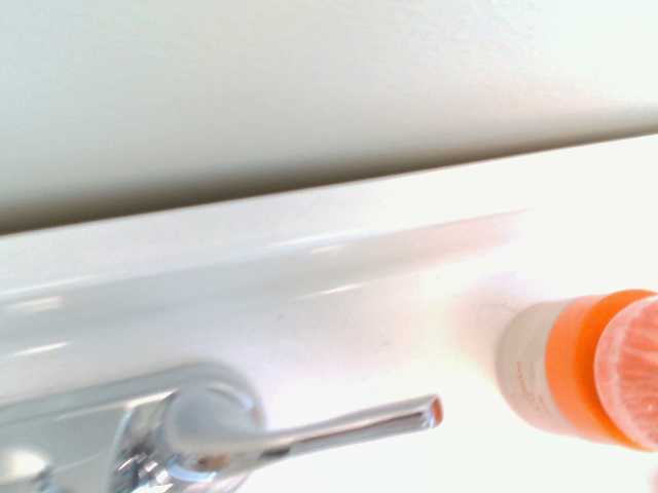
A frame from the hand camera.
> What's the depth of the spot at pixel (348, 311) in this frame, in centimetres?
26.4 centimetres
> What's the depth of the spot at pixel (291, 345) in this frame, in centimetres?
25.6 centimetres
> What's the depth of the spot at pixel (100, 352) in this frame, in centimetres?
24.0 centimetres
> What's the depth of the spot at pixel (181, 361) in this frame, in centimetres?
24.6 centimetres
> What's the depth of the spot at pixel (315, 321) in this frame, in centimetres?
25.9 centimetres
